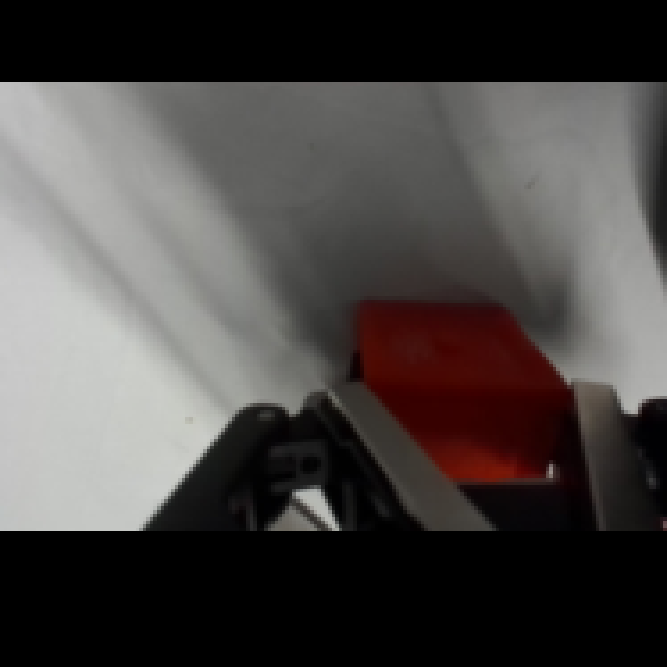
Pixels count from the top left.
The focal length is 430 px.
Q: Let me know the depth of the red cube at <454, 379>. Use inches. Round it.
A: Maybe 5 inches.
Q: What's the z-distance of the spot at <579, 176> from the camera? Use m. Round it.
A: Roughly 0.13 metres from the viewpoint.
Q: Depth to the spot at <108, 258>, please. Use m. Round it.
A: I'd say 0.15 metres.
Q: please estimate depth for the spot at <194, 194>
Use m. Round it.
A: I'd estimate 0.14 metres.
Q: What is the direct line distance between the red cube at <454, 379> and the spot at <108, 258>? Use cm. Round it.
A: approx 12 centimetres
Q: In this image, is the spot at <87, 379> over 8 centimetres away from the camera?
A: Yep.
